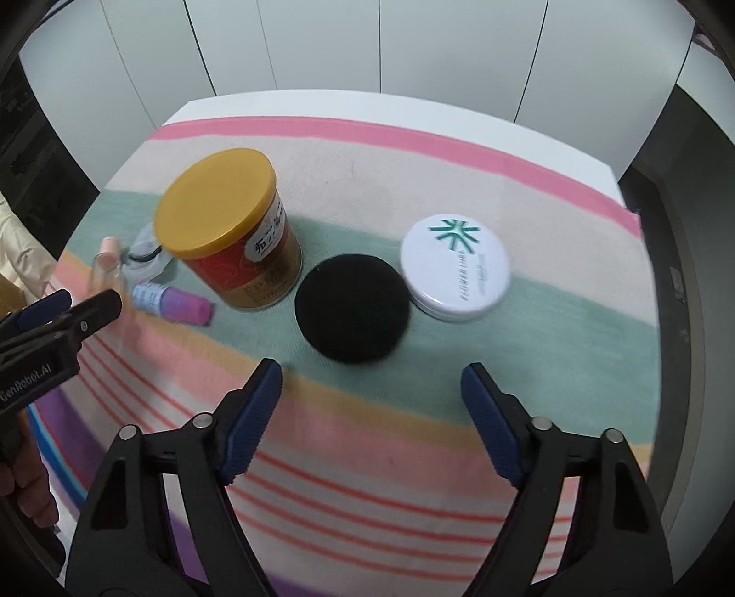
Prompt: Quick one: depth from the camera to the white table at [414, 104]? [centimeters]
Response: Maybe 22.3 cm.

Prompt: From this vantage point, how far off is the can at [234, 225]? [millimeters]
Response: Around 89 mm.

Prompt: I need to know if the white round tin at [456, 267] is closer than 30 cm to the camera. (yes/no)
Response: yes

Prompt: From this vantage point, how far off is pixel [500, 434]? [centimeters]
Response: It's about 7.3 cm away.

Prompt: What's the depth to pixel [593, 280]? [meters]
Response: Pixel [593, 280] sits about 0.140 m away.

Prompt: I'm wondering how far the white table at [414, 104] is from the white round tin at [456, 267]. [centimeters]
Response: About 18.9 cm apart.

